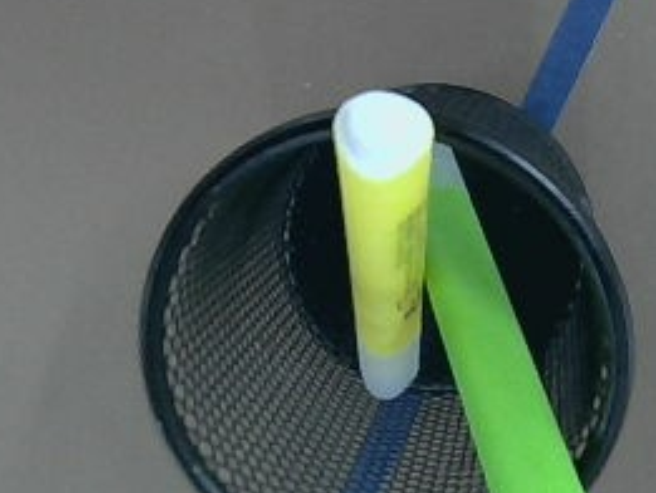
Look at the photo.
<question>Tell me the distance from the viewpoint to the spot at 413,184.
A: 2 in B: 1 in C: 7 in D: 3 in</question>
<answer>C</answer>
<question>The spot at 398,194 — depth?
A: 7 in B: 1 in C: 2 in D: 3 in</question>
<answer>A</answer>
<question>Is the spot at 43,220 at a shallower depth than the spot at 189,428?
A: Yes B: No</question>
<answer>B</answer>
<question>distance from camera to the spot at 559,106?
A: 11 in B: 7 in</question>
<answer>A</answer>
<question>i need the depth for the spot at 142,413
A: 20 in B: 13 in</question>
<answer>B</answer>
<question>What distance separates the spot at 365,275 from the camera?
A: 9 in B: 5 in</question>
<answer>A</answer>
